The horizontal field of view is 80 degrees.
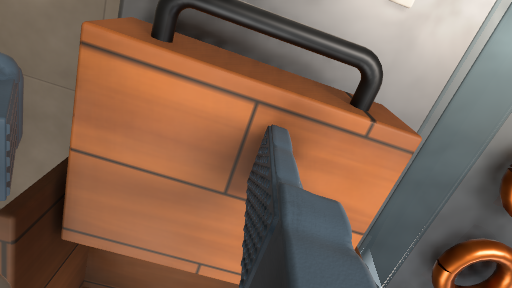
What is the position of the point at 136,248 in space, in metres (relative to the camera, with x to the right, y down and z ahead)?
(-0.066, 0.058, 0.170)

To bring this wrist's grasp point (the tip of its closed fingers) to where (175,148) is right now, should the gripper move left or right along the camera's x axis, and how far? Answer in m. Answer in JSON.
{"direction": "left", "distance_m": 0.038}

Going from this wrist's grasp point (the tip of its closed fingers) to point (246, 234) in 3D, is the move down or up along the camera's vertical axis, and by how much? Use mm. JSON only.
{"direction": "down", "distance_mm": 27}

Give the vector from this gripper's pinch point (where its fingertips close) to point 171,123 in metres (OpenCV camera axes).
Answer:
(-0.038, -0.013, -0.005)

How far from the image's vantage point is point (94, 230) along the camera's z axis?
165 millimetres

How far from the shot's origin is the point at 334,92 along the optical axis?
16.8 cm

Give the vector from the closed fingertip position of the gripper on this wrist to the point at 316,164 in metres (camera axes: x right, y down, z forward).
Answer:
(0.029, 0.006, 0.002)

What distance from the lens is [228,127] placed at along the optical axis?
14.0 centimetres

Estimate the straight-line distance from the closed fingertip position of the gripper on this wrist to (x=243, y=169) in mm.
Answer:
11

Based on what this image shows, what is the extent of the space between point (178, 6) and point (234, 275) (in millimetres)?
143

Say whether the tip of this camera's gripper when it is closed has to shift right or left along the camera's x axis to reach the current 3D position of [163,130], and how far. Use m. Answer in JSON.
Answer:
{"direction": "left", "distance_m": 0.042}

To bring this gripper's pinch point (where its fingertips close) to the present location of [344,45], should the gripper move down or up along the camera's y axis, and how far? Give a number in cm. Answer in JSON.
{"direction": "up", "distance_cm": 4.8}

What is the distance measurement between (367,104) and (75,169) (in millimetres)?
145

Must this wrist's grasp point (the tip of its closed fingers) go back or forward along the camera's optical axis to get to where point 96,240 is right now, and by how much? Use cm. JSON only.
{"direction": "forward", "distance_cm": 2.3}

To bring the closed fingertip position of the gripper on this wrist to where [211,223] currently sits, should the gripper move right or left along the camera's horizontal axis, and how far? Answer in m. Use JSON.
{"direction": "left", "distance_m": 0.023}

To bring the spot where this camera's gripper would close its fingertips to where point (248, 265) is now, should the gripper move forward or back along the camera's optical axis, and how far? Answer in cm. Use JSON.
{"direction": "back", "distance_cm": 5.8}

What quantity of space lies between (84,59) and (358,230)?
15.3cm

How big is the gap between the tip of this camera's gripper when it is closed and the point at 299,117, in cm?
2.6

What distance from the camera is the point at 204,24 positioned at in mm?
181

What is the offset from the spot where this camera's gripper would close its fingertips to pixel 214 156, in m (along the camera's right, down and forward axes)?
(-0.020, 0.002, 0.001)
